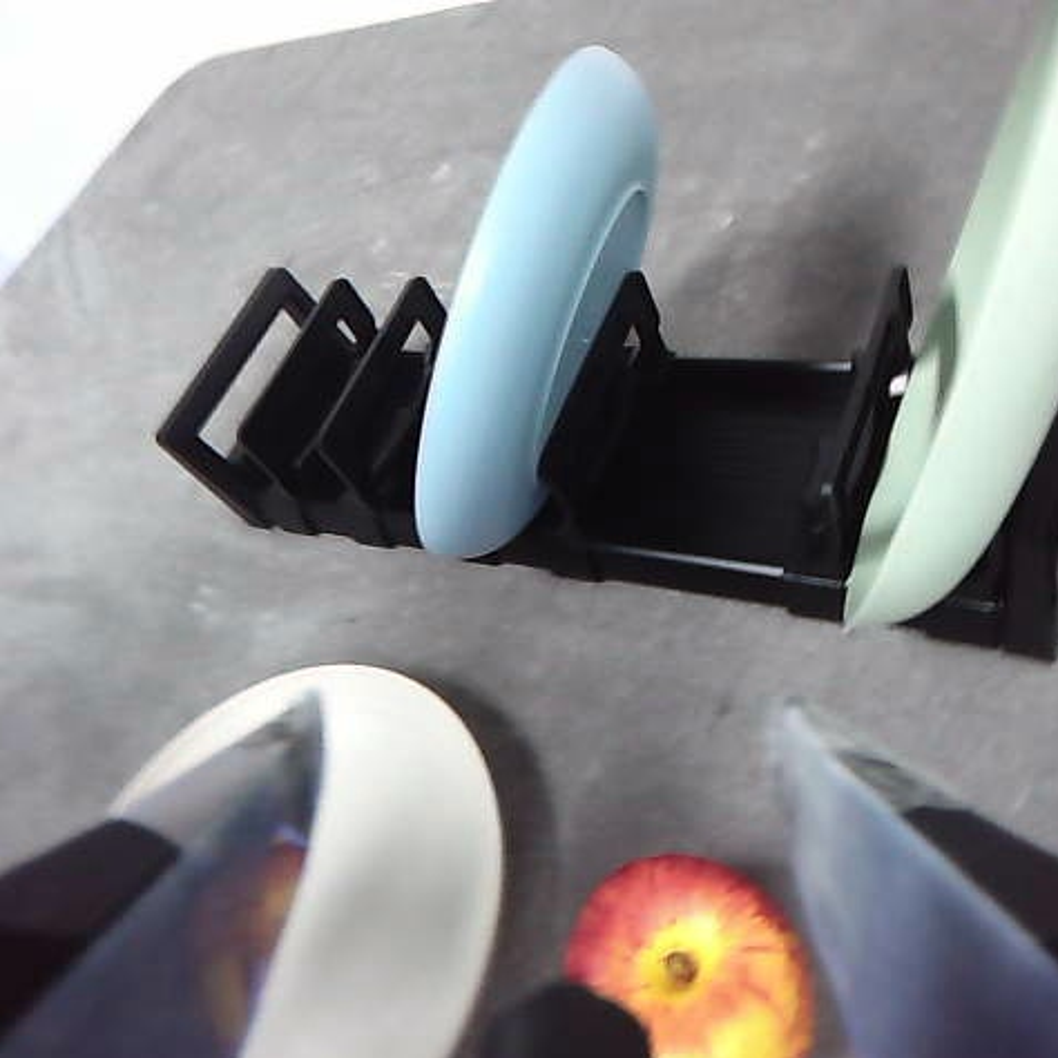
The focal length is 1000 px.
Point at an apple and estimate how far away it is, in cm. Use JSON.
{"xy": [679, 938], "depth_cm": 28.3}
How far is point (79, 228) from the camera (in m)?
0.888
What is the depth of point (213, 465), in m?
0.511
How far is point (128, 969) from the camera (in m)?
0.081
